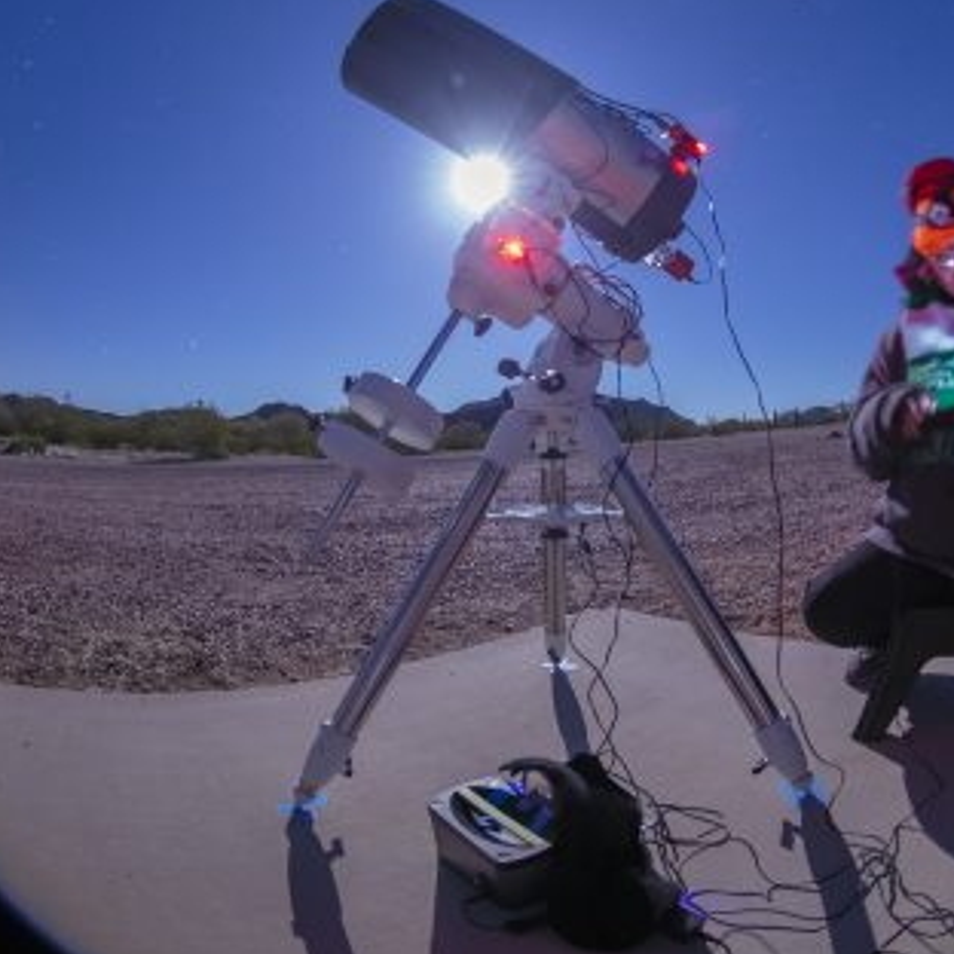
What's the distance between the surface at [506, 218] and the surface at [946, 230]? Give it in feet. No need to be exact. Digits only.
3

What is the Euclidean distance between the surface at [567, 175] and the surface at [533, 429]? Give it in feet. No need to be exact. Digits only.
2

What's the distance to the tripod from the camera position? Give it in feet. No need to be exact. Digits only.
7

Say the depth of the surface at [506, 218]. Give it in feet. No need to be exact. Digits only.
7

